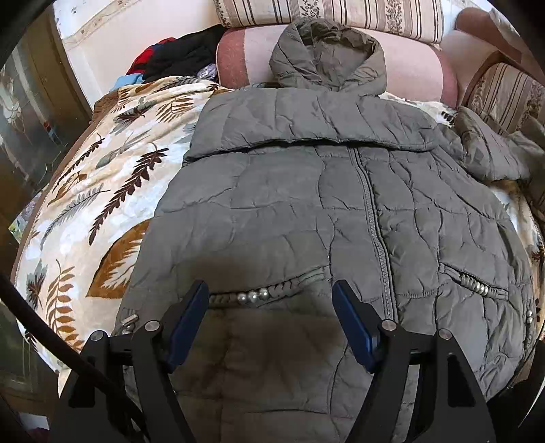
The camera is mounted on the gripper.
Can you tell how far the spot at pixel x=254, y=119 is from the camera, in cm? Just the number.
26.6
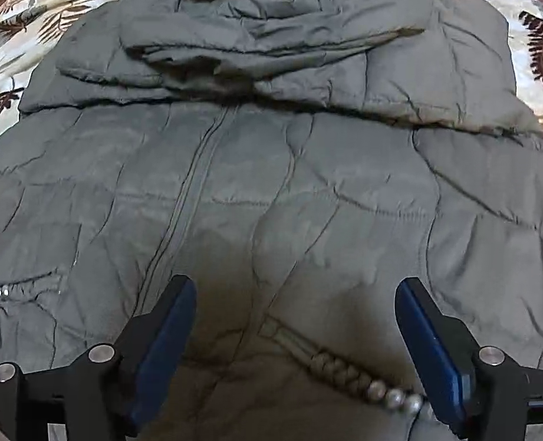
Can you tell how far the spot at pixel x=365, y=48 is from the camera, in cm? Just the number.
24.4
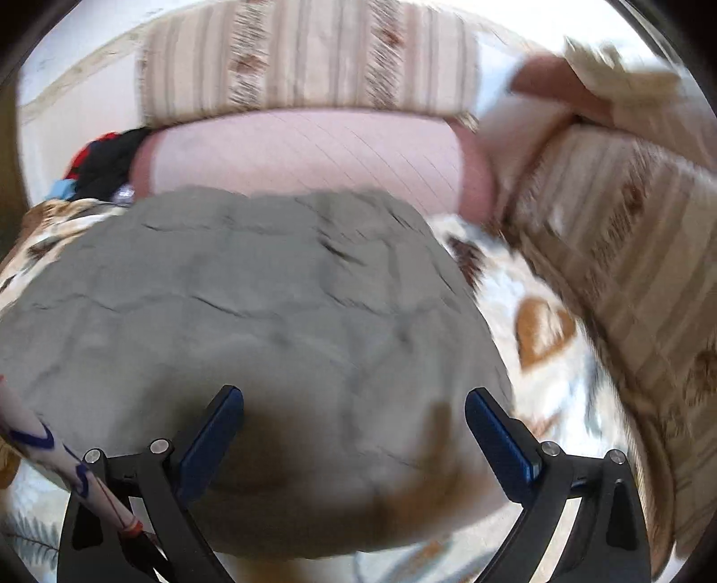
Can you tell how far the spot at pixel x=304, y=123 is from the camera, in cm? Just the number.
42.6
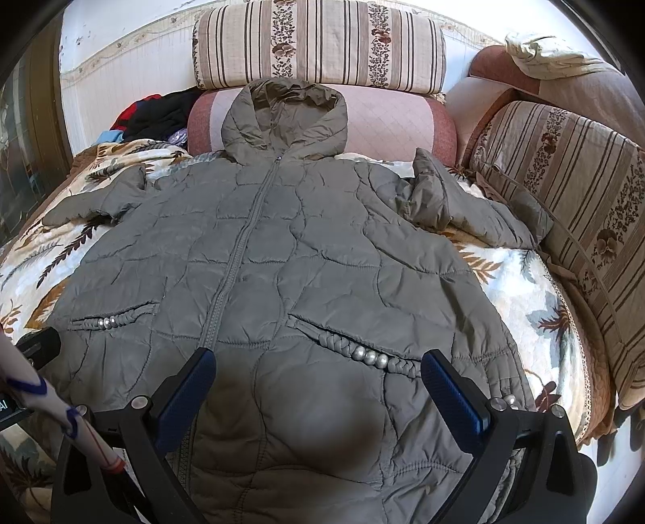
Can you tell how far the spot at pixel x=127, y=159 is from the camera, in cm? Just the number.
50.7
